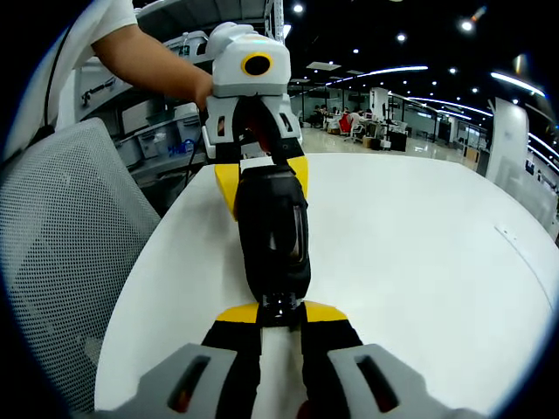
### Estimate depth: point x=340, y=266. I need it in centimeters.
16.0

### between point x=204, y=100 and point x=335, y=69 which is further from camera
point x=335, y=69

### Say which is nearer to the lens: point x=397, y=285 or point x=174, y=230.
point x=397, y=285

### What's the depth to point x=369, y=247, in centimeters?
17.8

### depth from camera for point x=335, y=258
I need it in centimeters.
16.8

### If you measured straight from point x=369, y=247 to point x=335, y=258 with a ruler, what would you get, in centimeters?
4.2

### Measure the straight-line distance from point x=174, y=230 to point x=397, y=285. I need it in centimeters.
26.4

